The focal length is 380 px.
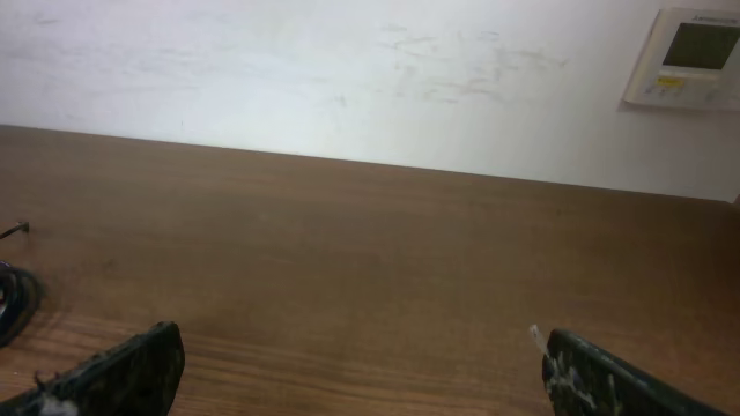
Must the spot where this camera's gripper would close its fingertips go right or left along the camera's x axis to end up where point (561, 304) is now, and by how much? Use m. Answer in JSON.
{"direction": "right", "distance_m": 0.191}

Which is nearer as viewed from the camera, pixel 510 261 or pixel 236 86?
pixel 510 261

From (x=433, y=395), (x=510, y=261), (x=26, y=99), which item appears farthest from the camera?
(x=26, y=99)

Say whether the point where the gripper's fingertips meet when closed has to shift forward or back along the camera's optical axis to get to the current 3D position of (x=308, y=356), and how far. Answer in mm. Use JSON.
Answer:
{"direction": "forward", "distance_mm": 196}

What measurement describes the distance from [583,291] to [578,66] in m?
0.34

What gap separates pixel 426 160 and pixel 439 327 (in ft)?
1.16

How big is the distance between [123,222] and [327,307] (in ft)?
0.88

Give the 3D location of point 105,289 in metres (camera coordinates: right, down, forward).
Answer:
(-0.233, 0.074, 0.333)

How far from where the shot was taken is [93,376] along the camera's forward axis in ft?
0.21

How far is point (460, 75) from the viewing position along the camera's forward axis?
559 millimetres

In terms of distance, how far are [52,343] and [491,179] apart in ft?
1.89

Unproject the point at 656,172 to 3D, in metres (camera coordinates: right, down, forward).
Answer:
(0.476, -0.056, 0.610)

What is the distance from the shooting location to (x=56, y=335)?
286mm

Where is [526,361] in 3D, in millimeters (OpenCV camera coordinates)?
(130, 126, 304)

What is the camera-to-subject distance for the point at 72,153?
0.57m

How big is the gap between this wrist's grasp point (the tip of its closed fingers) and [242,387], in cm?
21.2

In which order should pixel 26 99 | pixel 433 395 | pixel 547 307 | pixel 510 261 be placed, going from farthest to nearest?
pixel 26 99 > pixel 510 261 > pixel 547 307 > pixel 433 395

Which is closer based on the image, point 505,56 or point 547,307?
point 547,307

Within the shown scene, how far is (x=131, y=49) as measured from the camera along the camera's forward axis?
57.1 centimetres

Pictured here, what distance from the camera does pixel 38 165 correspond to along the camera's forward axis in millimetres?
526

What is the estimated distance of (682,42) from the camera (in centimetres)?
51.2

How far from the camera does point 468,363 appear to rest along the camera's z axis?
297mm

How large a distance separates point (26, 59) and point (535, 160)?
831mm

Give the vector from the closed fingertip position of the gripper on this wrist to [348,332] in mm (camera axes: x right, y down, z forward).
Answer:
(-15, 71, 220)

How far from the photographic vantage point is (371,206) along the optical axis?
0.50 m

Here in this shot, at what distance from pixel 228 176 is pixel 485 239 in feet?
1.20

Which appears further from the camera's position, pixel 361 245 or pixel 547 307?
pixel 361 245
